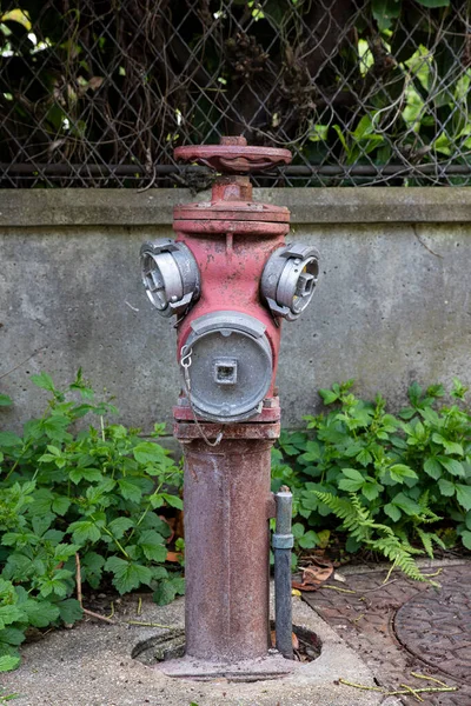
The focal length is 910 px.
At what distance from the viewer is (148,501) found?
11.6 feet

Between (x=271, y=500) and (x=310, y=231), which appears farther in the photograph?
(x=310, y=231)

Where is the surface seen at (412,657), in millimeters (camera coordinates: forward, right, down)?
(3010, 588, 1010)

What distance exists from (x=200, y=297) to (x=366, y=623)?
4.56 ft

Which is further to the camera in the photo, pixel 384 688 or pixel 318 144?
pixel 318 144

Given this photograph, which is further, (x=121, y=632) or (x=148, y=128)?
(x=148, y=128)

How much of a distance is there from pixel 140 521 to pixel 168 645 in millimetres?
494

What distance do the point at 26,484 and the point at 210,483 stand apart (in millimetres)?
770

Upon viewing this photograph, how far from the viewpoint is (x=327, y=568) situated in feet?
12.3

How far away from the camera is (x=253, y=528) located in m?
2.82

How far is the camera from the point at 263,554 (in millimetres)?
2844

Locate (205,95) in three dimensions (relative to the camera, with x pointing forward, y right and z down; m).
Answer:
(4.07, -0.13, -1.15)

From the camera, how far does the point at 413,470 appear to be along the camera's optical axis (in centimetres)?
397

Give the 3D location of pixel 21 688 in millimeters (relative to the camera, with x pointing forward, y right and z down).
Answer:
(2715, -640, 1006)

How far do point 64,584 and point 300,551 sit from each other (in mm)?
1136

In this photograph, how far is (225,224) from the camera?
264cm

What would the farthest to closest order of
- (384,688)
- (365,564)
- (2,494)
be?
(365,564), (2,494), (384,688)

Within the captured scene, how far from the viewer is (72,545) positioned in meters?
3.06

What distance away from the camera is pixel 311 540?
376 centimetres

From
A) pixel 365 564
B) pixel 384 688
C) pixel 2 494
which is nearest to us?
pixel 384 688

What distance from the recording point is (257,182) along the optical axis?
425cm

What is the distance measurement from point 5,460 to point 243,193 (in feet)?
5.79

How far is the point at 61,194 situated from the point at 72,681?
6.93 ft
